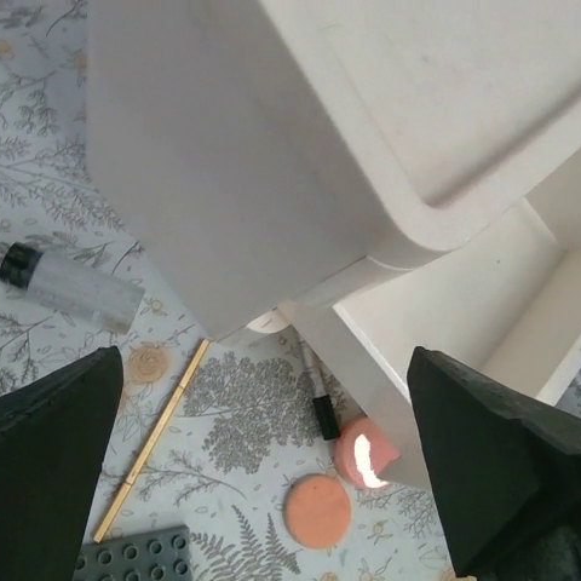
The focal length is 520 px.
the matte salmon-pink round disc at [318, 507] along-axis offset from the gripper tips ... 5 centimetres
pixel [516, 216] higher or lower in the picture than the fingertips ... higher
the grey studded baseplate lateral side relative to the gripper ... left
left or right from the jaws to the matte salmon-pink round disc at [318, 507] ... right
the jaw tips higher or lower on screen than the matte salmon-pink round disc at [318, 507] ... higher
